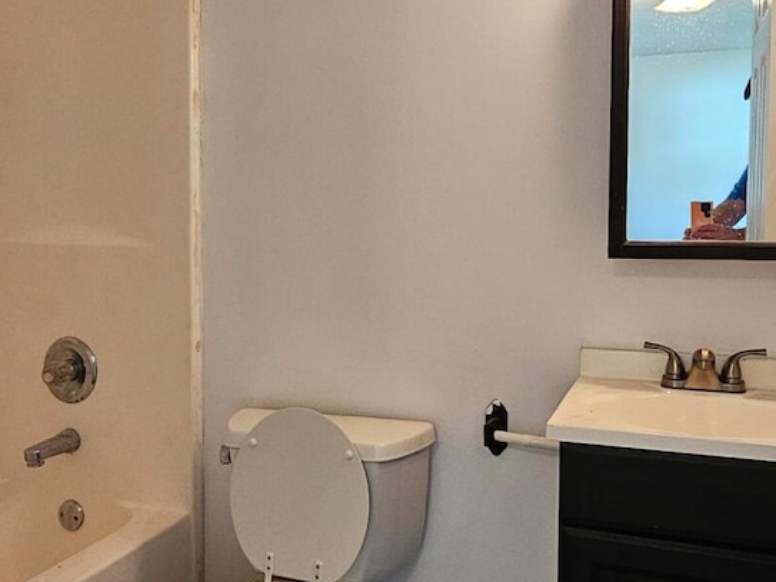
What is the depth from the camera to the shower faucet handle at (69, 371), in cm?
223.0
